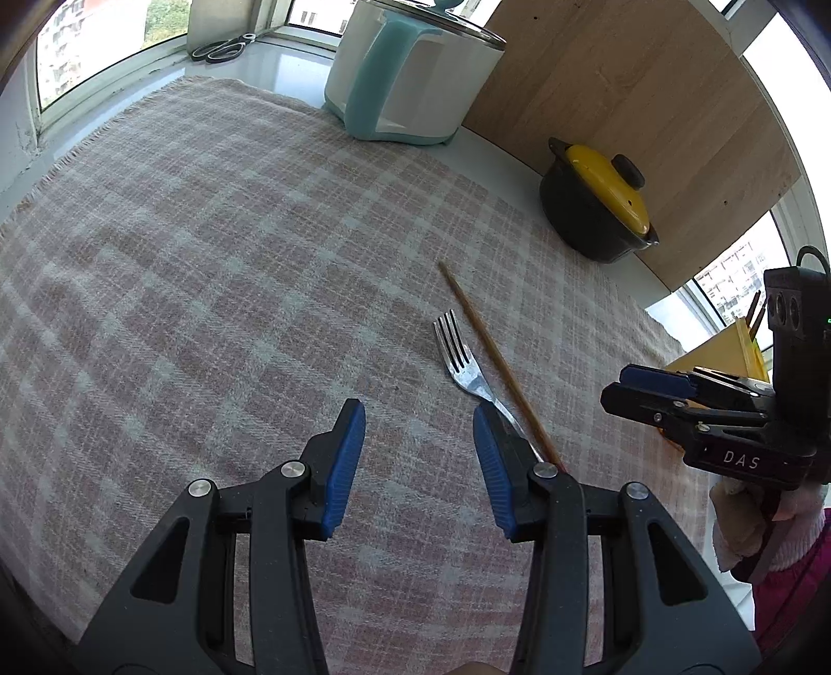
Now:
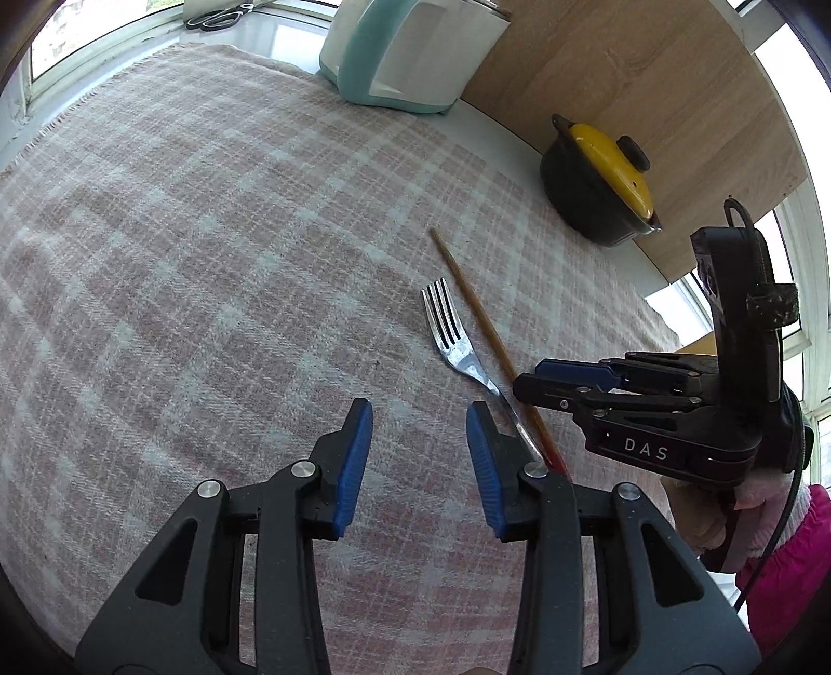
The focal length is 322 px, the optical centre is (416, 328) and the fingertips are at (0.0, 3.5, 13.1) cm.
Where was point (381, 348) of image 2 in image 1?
[399, 375]
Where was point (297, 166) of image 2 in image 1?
[313, 207]
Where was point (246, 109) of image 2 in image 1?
[260, 149]
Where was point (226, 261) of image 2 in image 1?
[256, 301]
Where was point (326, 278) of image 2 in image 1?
[348, 313]
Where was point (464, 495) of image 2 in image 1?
[476, 501]
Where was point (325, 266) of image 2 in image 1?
[346, 302]
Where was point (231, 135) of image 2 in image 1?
[248, 176]
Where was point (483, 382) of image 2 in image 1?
[491, 400]
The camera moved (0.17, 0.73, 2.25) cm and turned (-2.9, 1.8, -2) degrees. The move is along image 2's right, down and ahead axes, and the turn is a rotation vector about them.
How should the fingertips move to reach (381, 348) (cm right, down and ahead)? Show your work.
Same point in image 1: (399, 375)
Lens distortion: small
With the camera's turn undone = (399, 375) rotated by (2.9, -1.8, 2) degrees = (388, 358)
Shift in y = 358 - 348 = 10 px
Pixels from centre = 358 - 328 = 30 px
Depth = (focal length * move down - pixels from centre * move ahead) / shift = (322 * 0.73 - 30 * 2.25) / 10 = (235.06 - 67.5) / 10 = 167.56 / 10 = 16.8 cm
Right of the camera = (x - centre x) * depth / focal length = (381 - 416) * 16.8 / 322 = -1.8 cm
Down from the camera = (y - centre y) * depth / focal length = (348 - 328) * 16.8 / 322 = 1.0 cm
From the fingertips = (right, down, depth) - fingertips = (-1.8, 1.0, 16.8) - (0.0, 3.5, 13.1) = (-1.8, -2.5, 3.7) cm
Would closing now pinch that exact spot? no
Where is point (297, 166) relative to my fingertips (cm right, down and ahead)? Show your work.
Same point in image 1: (313, 207)
Lens distortion: too large to triangulate
Estimated depth ~ 19.2 cm
Right of the camera ~ -8.2 cm
Down from the camera ~ -11.3 cm
From the fingertips = (right, down, depth) - fingertips = (-8.2, -11.3, 19.2) - (0.0, 3.5, 13.1) = (-8.2, -14.8, 6.1) cm
Would closing now pinch that exact spot? no
